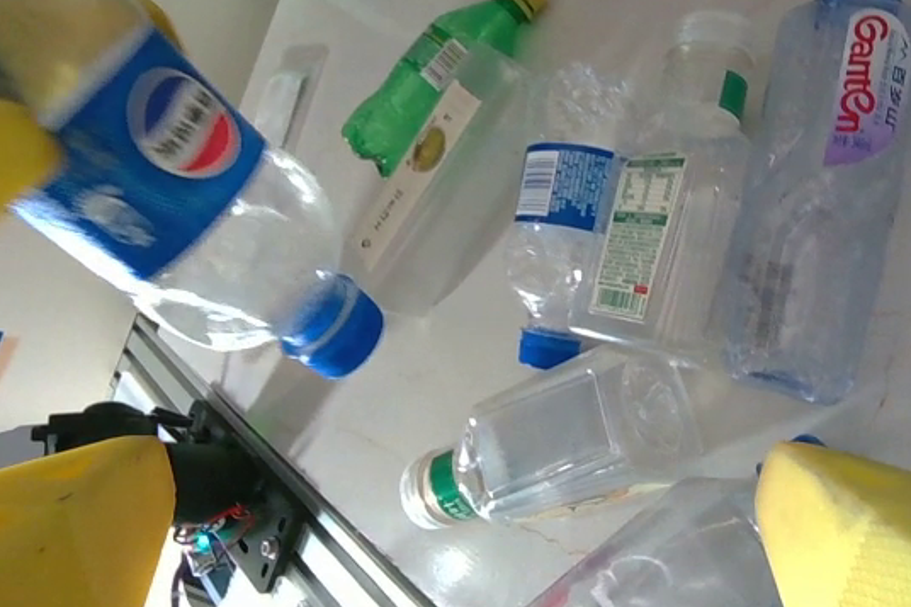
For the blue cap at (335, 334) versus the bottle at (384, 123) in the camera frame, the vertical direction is down.
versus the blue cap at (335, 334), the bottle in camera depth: farther
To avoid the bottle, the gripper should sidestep right.
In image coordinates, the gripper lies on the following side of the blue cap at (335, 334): right.
